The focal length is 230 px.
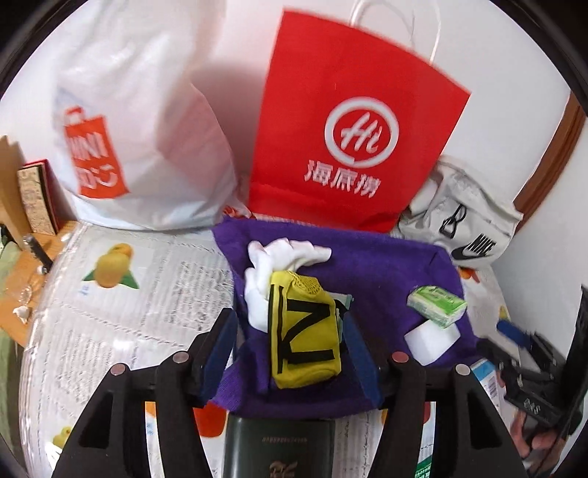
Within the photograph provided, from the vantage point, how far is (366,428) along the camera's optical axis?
0.584 feet

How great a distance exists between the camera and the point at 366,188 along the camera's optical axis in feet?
0.887

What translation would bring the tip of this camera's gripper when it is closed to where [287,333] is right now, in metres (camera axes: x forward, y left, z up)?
(0.055, 0.002, -0.032)

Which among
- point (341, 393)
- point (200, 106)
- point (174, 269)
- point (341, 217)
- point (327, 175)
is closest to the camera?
point (200, 106)

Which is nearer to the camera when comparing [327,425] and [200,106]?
[327,425]

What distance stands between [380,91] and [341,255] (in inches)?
8.34

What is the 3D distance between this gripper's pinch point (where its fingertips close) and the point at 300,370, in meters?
0.076

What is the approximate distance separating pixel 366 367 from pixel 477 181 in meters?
0.366

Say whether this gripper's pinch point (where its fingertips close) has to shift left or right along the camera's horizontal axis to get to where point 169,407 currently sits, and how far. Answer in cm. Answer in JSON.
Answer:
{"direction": "left", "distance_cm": 3.6}

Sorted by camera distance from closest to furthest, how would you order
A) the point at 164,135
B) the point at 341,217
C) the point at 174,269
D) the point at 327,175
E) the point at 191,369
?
1. the point at 191,369
2. the point at 164,135
3. the point at 174,269
4. the point at 327,175
5. the point at 341,217

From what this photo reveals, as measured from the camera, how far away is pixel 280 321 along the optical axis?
18.8 cm

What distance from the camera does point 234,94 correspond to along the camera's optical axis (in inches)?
10.22

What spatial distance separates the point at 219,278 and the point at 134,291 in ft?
0.337

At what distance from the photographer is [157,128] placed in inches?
5.20

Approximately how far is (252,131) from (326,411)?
0.348 meters

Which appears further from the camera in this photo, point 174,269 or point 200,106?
point 174,269

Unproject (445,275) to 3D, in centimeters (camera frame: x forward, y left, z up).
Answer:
(30.0, -24.9, -3.2)

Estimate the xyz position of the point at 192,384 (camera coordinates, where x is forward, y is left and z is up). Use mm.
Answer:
(64, 34, -45)

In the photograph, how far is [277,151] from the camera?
0.242 meters

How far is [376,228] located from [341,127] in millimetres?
171

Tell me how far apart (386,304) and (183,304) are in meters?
0.247

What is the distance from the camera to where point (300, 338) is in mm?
190

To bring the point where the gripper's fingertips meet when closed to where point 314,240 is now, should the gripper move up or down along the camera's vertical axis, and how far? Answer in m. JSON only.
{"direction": "up", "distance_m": 0.053}

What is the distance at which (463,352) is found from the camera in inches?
9.24

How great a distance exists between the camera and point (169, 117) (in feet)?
0.444

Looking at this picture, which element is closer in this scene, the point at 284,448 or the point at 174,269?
the point at 284,448

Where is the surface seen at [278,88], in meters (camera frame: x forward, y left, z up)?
(0.181, 0.012, 0.167)
